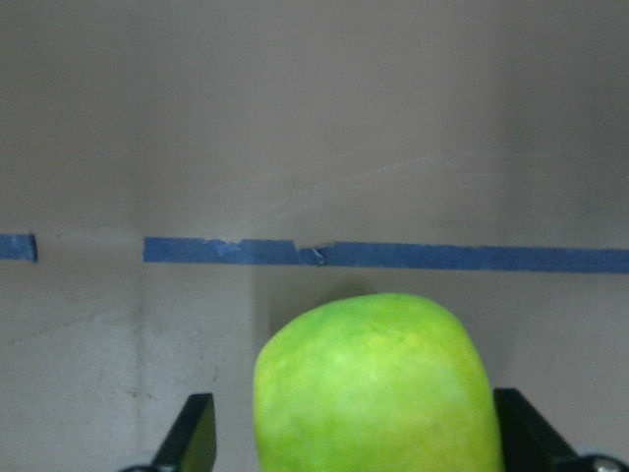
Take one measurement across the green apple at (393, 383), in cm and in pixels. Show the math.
Actual size ≈ 7.9 cm
Endpoints: (254, 383), (488, 383)
Size in pixels = 488 - 254 = 234 px
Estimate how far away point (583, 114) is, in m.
0.182
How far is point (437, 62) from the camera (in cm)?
17.9
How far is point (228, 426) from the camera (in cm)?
18.7
